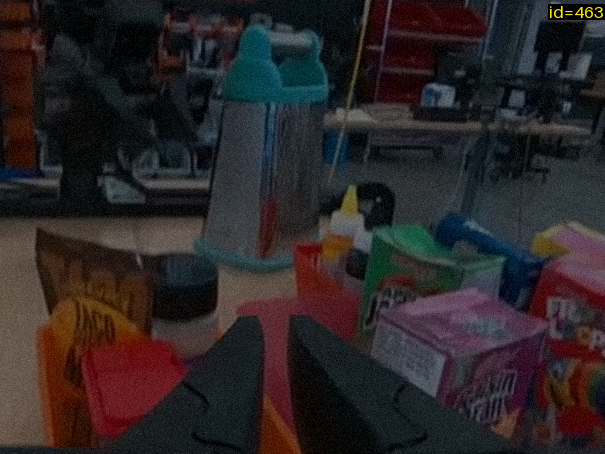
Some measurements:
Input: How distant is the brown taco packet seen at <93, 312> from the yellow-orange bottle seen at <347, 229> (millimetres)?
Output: 239 mm.
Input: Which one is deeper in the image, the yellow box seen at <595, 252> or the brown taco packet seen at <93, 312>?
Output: The yellow box.
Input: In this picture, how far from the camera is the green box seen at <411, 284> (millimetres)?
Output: 354 mm.
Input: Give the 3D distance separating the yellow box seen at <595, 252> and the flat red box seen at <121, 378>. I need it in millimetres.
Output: 290 mm.
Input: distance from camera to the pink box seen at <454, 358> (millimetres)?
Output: 225 mm.
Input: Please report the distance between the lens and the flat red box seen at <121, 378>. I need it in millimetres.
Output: 236 mm.
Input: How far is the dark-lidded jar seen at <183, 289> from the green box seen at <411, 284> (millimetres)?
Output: 154 mm.
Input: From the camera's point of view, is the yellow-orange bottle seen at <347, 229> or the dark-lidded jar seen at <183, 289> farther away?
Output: The yellow-orange bottle.
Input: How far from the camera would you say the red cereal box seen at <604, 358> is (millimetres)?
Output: 308 mm.
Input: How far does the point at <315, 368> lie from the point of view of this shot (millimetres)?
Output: 85 mm.
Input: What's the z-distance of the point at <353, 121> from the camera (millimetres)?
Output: 2468 mm.
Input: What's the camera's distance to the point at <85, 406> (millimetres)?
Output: 288 mm.
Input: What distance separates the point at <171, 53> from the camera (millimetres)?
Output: 2191 mm.
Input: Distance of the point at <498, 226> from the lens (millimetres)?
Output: 3501 mm.
